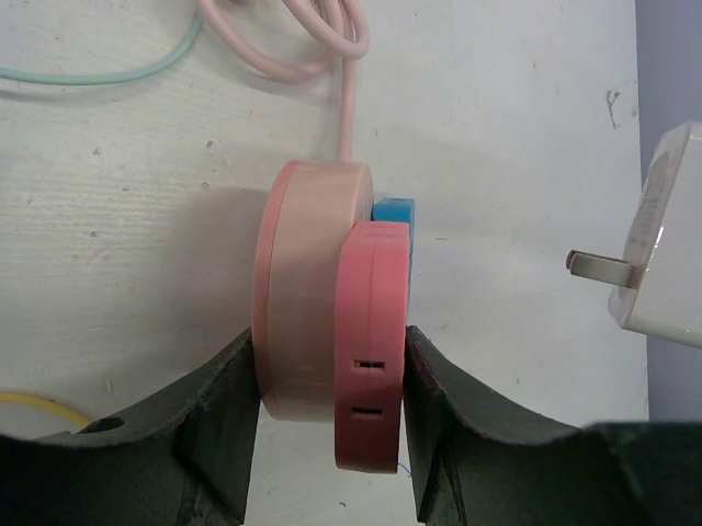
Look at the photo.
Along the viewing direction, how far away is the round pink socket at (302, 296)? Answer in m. 0.121 metres.
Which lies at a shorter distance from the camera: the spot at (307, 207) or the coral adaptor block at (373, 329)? The coral adaptor block at (373, 329).
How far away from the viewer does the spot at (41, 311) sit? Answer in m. 0.147 metres.
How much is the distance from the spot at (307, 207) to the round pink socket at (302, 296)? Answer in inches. 1.1 inches.
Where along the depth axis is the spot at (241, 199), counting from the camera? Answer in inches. 7.7 inches.
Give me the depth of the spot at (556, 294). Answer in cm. 38.5 centimetres.
